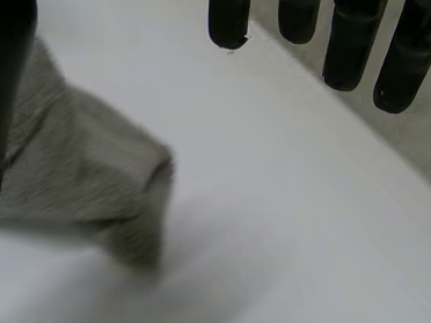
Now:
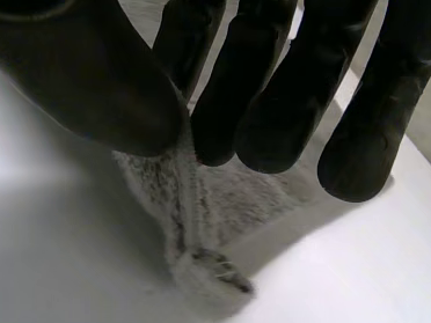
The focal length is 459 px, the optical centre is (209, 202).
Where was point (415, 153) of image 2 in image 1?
[422, 185]
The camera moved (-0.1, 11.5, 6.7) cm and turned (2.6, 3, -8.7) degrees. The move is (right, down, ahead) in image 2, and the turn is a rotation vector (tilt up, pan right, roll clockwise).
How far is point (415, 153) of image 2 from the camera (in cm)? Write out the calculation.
Match in image 1: (422, 185)
Lens distortion: small
Without the rotation = (422, 185) rotated by (-2.6, -3, 8.7) degrees = (392, 236)
Shift in y = 236 - 153 = 83 px
Pixels from centre = 236 - 202 = 34 px
Depth = (focal length * move down - pixels from centre * move ahead) / shift = (459 * 11.5 - 34 * 6.7) / 83 = (5278.5 - 227.8) / 83 = 5050.7 / 83 = 60.9 cm
